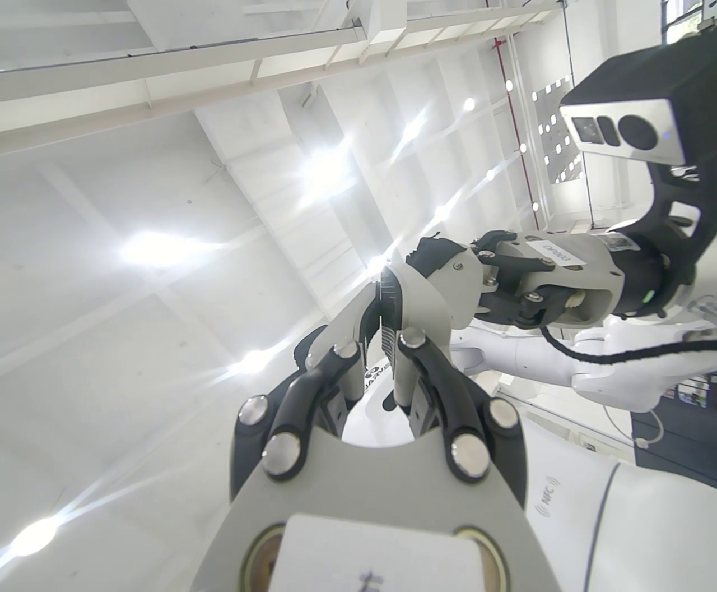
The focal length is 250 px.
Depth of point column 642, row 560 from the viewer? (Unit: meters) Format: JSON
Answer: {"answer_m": 0.201}
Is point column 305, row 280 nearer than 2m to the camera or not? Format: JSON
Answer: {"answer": false}
